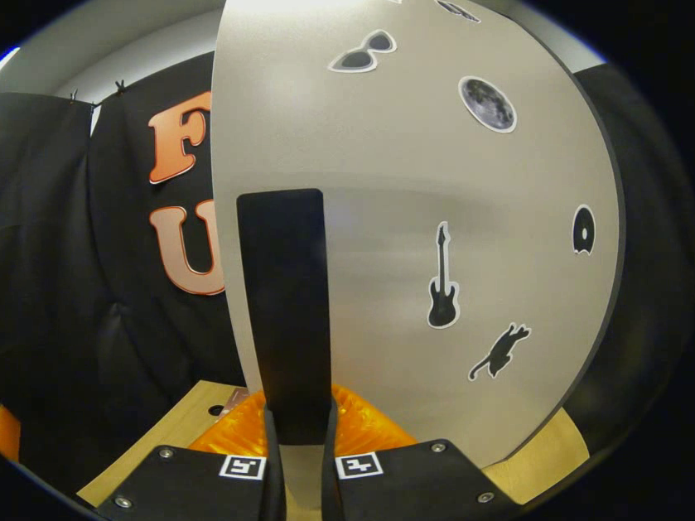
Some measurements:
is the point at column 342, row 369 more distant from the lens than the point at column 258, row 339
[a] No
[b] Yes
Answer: b
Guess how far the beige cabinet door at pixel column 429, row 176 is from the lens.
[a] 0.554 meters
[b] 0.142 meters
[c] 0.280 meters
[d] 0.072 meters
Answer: b
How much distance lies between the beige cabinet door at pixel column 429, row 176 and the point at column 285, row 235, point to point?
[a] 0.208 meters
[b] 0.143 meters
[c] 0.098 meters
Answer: c
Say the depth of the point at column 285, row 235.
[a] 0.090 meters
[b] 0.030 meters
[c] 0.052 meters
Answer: a
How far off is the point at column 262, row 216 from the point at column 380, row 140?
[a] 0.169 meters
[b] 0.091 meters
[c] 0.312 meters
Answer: b
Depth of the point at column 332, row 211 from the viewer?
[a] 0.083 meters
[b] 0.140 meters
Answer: b
